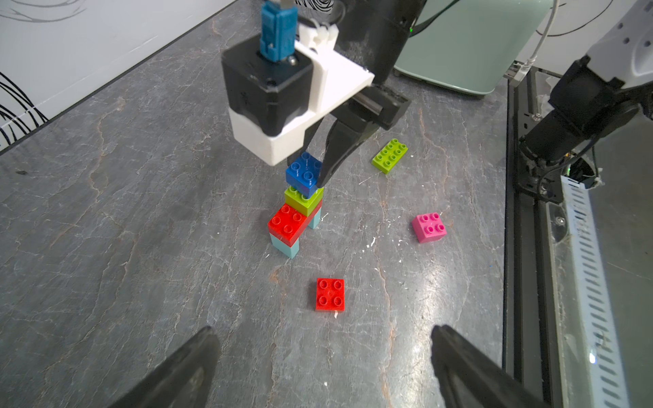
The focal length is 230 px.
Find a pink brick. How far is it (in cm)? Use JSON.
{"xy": [429, 228], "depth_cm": 30.4}
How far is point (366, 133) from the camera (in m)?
0.178
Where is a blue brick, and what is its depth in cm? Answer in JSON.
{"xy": [302, 173], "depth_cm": 22.7}
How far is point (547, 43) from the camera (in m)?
0.519
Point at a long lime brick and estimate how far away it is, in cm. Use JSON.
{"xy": [395, 149], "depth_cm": 37.7}
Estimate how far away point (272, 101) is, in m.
0.096
